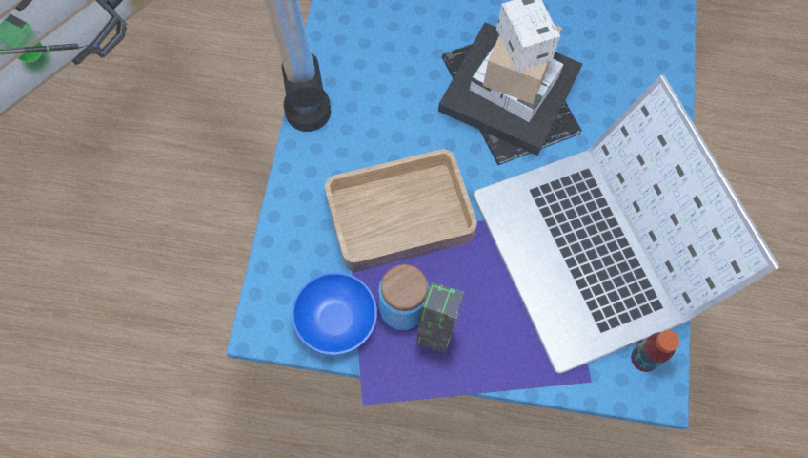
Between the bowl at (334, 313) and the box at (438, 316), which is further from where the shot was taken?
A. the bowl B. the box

A

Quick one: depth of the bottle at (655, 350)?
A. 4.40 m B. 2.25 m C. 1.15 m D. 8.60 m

C

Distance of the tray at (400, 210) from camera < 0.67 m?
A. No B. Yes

A

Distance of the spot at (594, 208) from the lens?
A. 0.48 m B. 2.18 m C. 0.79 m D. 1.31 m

D

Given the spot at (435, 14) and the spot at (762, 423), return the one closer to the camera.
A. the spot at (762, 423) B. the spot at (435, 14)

B

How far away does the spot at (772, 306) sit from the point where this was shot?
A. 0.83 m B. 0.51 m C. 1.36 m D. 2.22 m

D

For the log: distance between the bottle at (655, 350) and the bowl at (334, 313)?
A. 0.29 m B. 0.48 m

B

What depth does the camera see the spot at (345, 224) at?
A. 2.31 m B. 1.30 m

B

